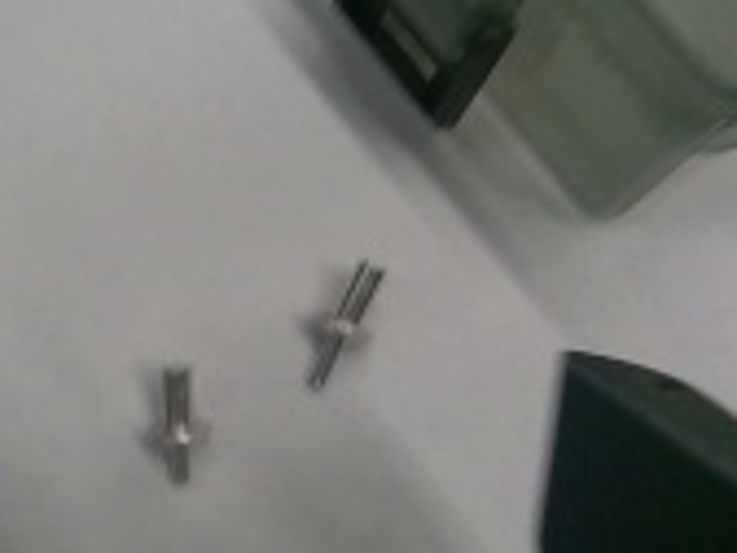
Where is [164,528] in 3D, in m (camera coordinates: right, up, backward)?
(-0.029, -0.036, -0.132)

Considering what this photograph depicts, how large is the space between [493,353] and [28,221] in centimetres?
7.3

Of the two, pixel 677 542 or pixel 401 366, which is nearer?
pixel 677 542

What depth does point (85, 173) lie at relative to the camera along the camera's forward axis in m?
0.147

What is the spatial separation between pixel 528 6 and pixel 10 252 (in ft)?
0.263

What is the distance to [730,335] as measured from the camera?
152 mm

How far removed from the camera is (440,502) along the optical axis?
0.139 metres

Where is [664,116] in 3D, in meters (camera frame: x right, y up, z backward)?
(0.032, 0.018, -0.119)

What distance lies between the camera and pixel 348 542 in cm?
13.5

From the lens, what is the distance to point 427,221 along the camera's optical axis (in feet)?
0.497

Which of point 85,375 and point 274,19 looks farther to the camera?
point 274,19

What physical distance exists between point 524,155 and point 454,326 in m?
0.029

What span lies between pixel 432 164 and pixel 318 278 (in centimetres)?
2.5

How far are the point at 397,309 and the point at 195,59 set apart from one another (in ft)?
0.170

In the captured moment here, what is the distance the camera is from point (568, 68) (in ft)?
0.424

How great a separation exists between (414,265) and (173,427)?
44 mm

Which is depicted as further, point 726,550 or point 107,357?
point 107,357

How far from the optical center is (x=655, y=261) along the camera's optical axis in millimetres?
154

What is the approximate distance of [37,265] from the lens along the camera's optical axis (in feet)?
0.464

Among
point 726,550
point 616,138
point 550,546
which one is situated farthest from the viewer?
point 616,138

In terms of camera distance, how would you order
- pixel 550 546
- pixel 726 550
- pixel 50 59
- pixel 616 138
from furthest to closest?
pixel 50 59 → pixel 616 138 → pixel 550 546 → pixel 726 550

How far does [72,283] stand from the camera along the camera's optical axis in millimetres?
141

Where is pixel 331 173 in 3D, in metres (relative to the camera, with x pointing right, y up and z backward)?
(-0.006, 0.016, -0.152)
